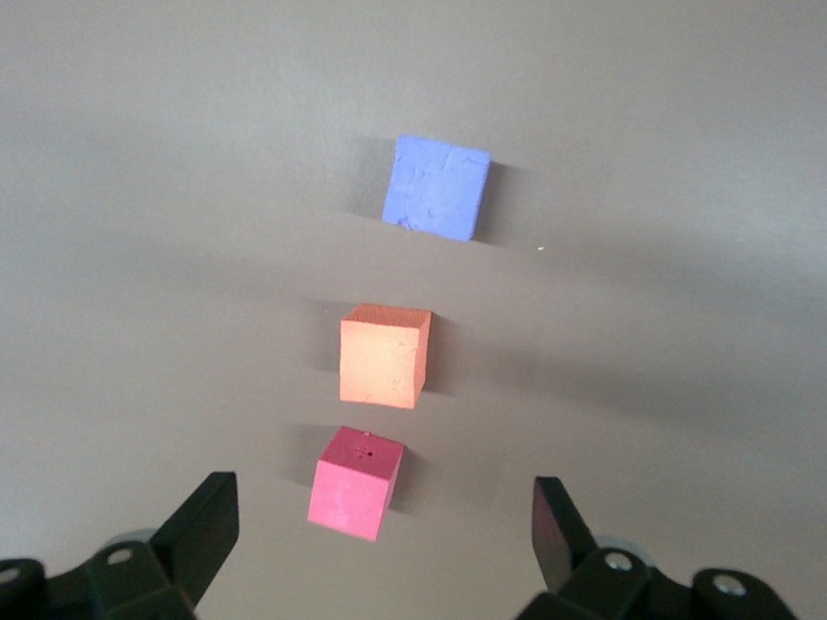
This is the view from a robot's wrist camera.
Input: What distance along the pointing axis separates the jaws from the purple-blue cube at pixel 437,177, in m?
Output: 0.18 m
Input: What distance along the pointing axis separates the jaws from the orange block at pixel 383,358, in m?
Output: 0.20 m
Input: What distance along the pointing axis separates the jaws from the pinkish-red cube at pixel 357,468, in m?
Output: 0.23 m
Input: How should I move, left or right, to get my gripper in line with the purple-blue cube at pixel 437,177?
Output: right
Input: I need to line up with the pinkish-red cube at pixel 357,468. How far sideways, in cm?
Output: 4 cm left
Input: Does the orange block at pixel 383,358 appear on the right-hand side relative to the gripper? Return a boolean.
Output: false
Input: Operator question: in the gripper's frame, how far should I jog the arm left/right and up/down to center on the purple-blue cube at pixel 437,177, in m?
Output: 0.02 m right / 0.14 m up
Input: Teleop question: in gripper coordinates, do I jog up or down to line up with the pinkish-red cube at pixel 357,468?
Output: down
